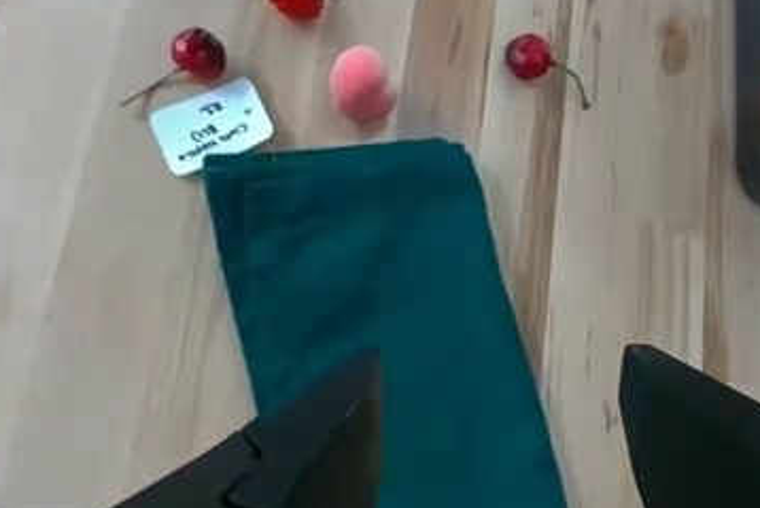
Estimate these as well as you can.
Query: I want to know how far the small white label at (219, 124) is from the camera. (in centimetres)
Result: Maybe 32.1 centimetres.
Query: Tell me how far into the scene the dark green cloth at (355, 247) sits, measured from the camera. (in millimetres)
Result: About 316 millimetres from the camera.
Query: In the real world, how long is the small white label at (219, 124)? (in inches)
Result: About 2.0 inches.
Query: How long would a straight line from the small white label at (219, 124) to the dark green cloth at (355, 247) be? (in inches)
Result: About 3.4 inches, straight-line.
